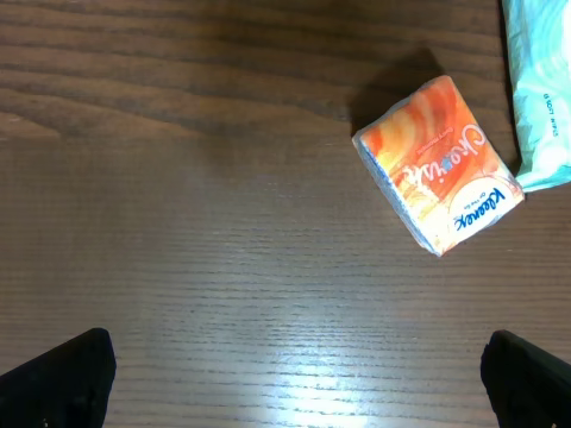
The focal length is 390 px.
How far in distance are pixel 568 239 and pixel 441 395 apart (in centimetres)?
11.7

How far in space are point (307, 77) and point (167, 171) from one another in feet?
0.296

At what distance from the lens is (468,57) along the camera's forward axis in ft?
0.658

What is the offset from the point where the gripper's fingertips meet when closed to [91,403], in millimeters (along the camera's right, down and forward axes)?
(-46, 9, -8)

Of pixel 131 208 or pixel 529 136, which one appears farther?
pixel 131 208

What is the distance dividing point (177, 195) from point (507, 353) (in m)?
0.173

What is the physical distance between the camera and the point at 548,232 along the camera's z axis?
21.3cm

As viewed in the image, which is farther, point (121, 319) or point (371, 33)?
point (121, 319)

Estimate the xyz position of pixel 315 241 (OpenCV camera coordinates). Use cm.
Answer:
(1.7, 1.6, 21.5)

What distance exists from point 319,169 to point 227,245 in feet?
0.216

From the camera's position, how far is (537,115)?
0.601 feet

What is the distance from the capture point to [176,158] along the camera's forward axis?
0.689 ft

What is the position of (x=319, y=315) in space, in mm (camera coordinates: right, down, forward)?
(20, 58, 221)

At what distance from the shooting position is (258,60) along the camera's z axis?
0.202m

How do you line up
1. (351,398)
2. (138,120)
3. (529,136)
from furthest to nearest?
(351,398) → (138,120) → (529,136)

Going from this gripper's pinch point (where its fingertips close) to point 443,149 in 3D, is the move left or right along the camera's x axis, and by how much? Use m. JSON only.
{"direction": "right", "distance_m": 0.071}

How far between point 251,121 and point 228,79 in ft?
0.082

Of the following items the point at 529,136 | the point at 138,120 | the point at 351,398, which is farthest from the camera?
the point at 351,398

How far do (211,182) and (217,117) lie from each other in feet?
0.115

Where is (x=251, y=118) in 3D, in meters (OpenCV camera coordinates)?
(-0.018, -0.051, 0.206)

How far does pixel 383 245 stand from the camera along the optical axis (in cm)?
21.5

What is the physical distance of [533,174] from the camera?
19.1 cm

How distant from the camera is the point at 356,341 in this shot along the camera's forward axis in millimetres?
223

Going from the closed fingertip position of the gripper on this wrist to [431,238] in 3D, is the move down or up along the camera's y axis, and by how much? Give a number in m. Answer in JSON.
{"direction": "up", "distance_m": 0.022}

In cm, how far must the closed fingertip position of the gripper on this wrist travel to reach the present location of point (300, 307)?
12.7

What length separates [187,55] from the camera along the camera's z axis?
202mm
